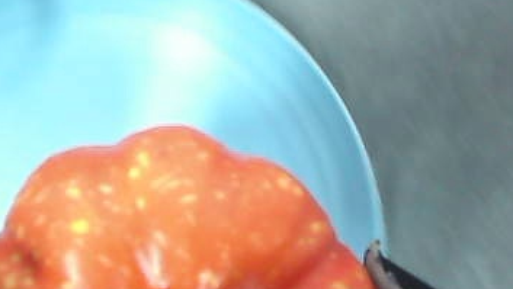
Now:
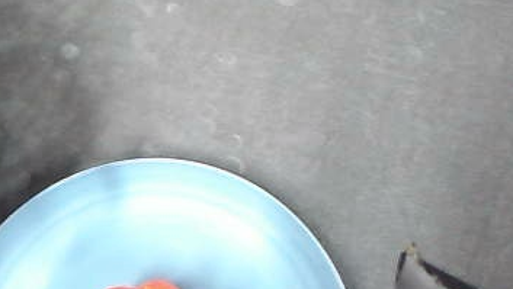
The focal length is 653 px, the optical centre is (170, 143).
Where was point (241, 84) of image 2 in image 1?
out of view
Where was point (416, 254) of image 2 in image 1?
[458, 100]
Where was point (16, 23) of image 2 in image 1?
out of view
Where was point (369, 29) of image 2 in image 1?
out of view
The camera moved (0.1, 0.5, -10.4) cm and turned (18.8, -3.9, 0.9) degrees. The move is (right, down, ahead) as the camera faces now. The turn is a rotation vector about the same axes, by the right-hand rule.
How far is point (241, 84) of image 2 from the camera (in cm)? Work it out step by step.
Same point in image 1: out of view, so can't triangulate
Depth by eye ≈ 40.0 cm
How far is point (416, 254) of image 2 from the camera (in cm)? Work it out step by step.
Same point in image 1: (458, 100)
Lens distortion: small
Corrected for the turn = (458, 100) rotated by (-18.8, 3.9, -0.9) degrees = (525, 315)
Disparity in x = 525 - 416 = 109 px
Pixels from centre = 525 - 170 = 355 px
Depth = (focal length * move right - pixels from centre * move ahead) / disparity = (653 * 0.1 - 355 * (-10.4)) / 109 = (65.3 - (-3692)) / 109 = 3757.3 / 109 = 34.5 cm
